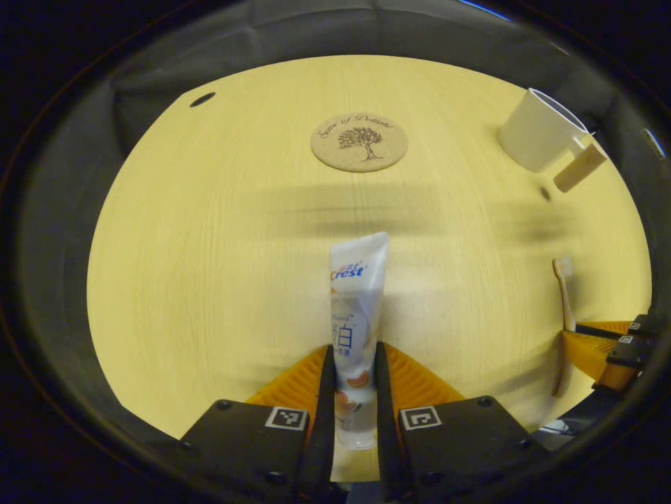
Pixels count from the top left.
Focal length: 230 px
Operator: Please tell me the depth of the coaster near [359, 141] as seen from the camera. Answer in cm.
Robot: 18.3 centimetres.
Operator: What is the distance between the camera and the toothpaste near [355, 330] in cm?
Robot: 10.3 centimetres.
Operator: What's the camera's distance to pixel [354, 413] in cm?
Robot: 10.2 centimetres.
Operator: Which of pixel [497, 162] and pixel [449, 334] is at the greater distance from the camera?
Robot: Pixel [497, 162].
